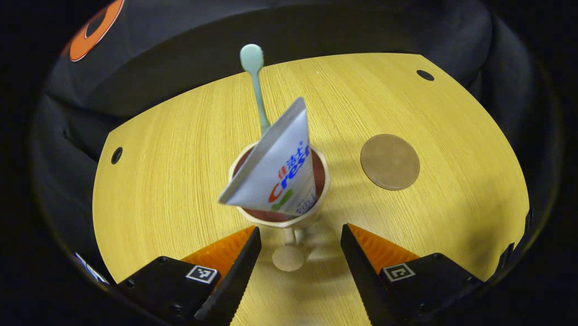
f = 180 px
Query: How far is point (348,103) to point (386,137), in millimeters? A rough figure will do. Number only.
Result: 106
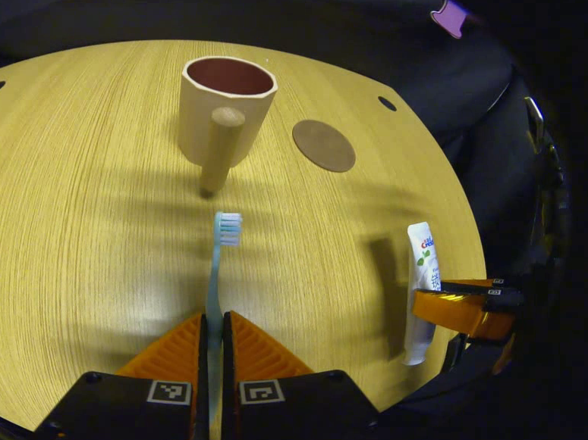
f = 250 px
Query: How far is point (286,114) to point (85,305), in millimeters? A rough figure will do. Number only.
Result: 349
